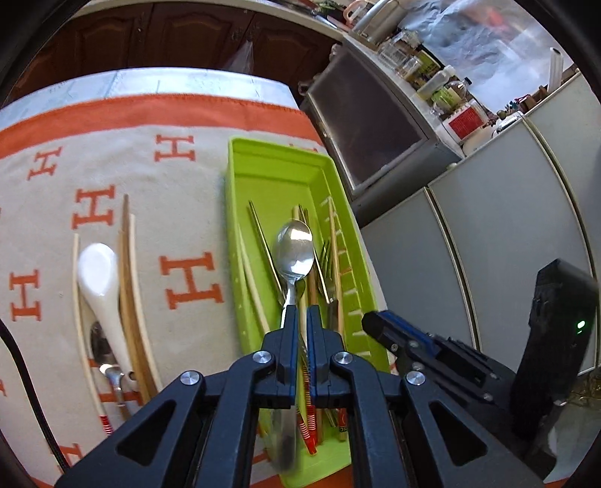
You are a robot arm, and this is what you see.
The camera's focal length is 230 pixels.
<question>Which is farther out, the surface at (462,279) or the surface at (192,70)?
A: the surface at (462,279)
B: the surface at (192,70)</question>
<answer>A</answer>
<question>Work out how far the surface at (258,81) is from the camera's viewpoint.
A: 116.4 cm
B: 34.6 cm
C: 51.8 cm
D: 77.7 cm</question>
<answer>B</answer>
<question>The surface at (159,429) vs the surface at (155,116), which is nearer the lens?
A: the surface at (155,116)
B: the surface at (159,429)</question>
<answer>B</answer>
